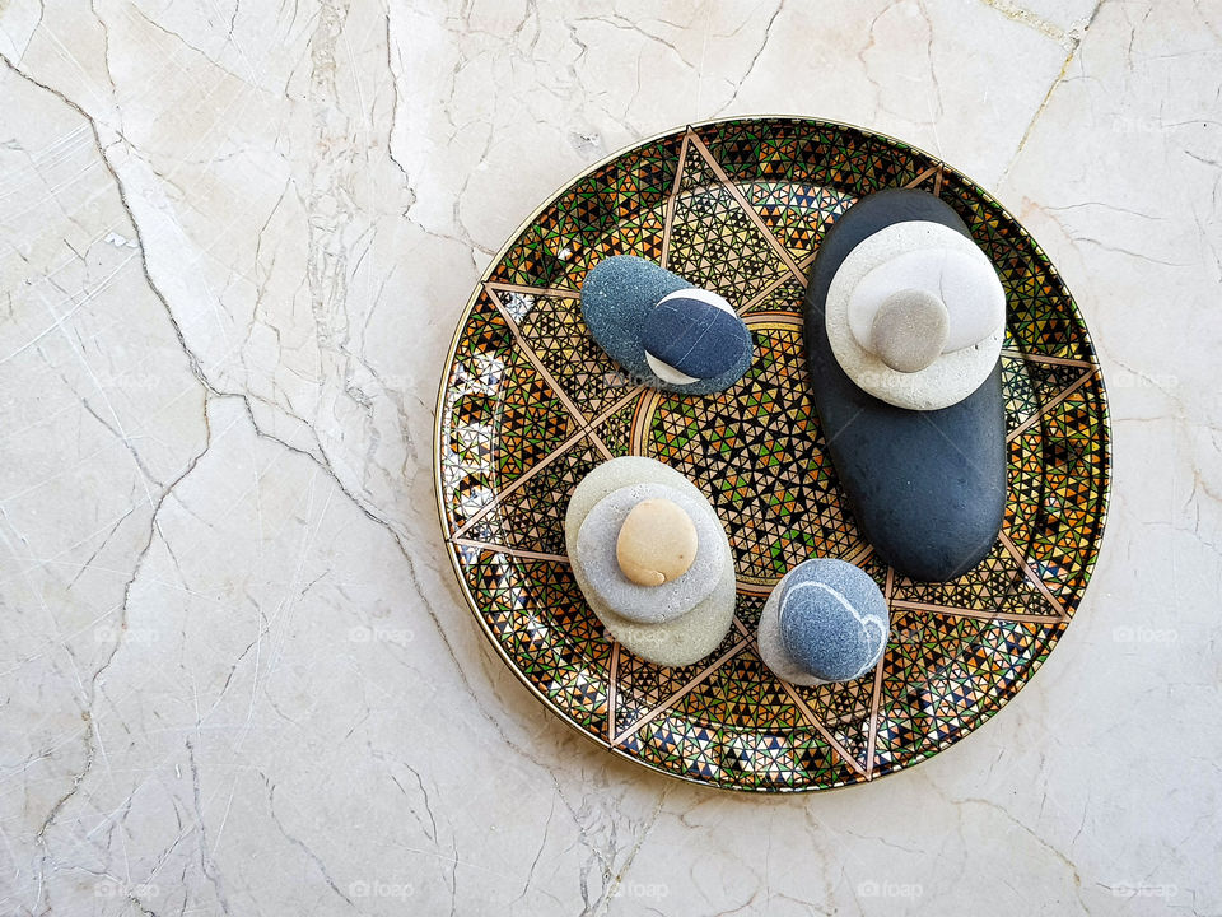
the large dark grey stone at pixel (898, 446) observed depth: 0.34 meters
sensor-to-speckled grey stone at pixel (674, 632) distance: 0.34 meters
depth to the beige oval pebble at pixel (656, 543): 0.32 meters
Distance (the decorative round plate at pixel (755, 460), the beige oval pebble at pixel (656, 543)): 0.06 meters
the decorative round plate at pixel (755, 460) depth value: 0.36 meters
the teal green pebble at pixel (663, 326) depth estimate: 0.33 meters
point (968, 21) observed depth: 0.38 meters
